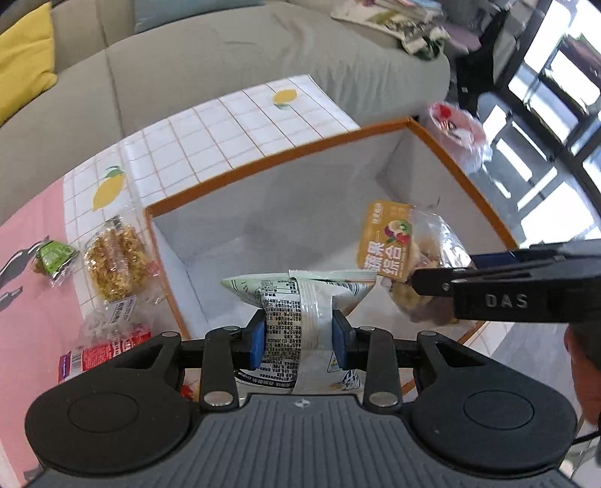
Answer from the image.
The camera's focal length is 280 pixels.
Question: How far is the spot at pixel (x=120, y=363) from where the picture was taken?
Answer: Close to 7.0 centimeters.

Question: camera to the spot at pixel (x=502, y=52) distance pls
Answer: 69.7 centimeters, roughly.

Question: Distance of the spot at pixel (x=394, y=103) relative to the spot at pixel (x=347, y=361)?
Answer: Best guess: 85.1 centimeters.

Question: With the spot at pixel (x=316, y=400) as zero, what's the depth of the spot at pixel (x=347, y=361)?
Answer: Close to 3.8 centimeters.

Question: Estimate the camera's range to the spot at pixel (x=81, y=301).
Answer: That's 26.9 centimeters.

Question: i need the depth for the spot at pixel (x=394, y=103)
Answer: Somewhere near 73.8 centimeters.

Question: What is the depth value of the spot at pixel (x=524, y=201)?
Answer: About 122.4 centimeters.

